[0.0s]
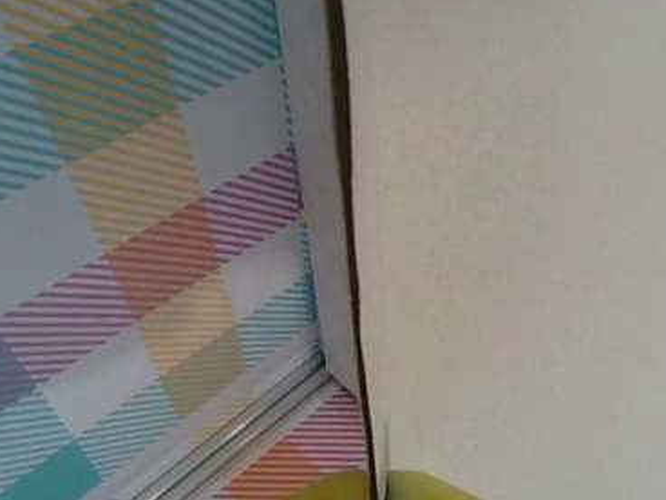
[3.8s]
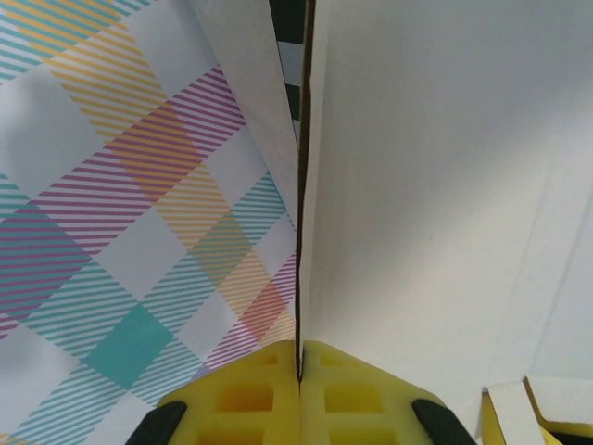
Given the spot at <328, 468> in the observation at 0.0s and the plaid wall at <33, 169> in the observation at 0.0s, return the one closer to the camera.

The plaid wall at <33, 169> in the observation at 0.0s.

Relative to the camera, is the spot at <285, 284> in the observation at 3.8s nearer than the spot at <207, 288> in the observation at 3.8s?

No.

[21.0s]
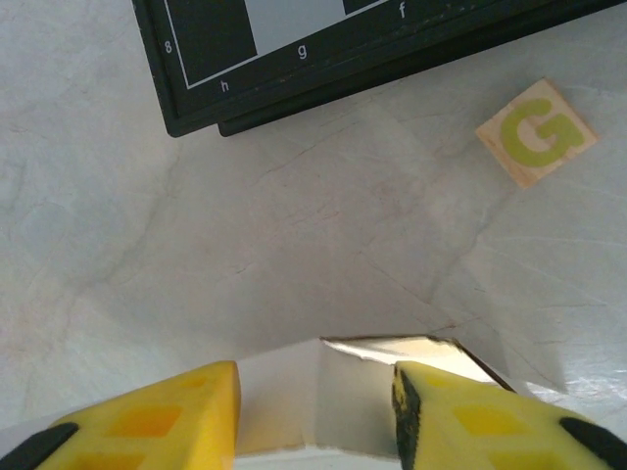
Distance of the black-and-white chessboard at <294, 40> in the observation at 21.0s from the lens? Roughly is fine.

About 6 inches.

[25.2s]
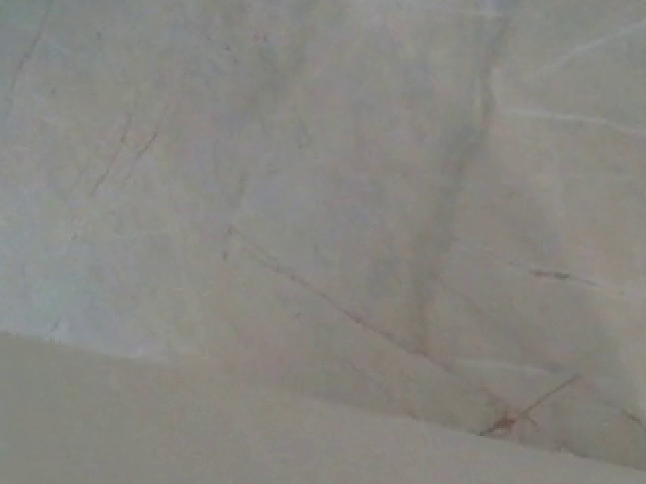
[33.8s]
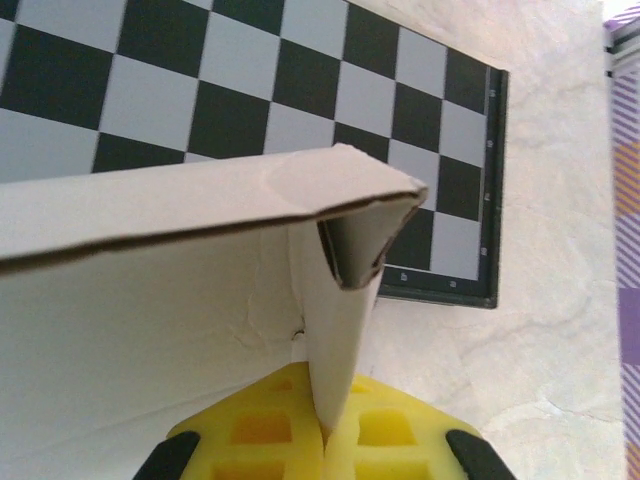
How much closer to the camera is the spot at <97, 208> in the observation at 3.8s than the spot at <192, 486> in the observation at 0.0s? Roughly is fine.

15 inches.

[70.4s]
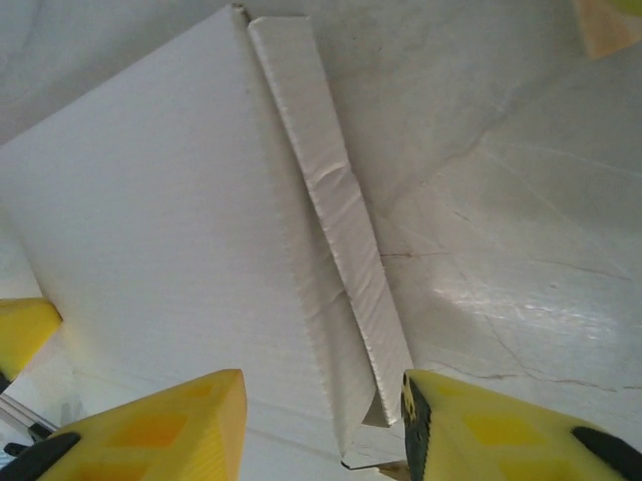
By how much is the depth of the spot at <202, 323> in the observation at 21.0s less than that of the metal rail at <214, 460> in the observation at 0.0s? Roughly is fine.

20 inches.

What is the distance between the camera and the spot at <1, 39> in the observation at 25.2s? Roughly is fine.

About 7 inches.

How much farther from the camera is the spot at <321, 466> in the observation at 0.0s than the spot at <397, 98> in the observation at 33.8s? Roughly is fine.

21 inches.

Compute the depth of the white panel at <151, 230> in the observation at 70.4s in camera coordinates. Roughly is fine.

About 5 inches.

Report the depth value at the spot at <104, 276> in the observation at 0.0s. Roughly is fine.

About 21 inches.

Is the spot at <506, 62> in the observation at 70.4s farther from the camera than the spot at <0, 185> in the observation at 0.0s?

No.

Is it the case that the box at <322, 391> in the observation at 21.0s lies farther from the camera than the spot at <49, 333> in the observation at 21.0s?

No.

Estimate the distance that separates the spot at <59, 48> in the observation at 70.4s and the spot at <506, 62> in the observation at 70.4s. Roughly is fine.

About 8 inches.

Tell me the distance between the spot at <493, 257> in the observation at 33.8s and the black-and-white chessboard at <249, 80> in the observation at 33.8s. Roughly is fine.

About 8 inches.

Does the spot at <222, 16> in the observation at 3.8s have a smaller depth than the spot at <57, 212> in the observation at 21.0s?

No.

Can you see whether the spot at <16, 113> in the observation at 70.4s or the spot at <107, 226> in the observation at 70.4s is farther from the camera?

The spot at <16, 113> in the observation at 70.4s.

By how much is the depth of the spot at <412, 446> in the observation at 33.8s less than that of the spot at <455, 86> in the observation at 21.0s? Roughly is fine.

4 inches.

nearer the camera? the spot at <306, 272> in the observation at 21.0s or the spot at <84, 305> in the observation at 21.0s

The spot at <306, 272> in the observation at 21.0s.

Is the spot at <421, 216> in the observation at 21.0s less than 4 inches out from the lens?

No.

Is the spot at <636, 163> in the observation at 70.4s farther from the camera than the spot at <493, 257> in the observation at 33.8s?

No.

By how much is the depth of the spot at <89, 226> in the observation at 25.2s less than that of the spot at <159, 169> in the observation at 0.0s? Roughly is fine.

14 inches.

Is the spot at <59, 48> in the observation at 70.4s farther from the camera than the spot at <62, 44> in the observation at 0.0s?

No.

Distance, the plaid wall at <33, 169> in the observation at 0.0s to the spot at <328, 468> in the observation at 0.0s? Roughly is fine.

About 19 inches.

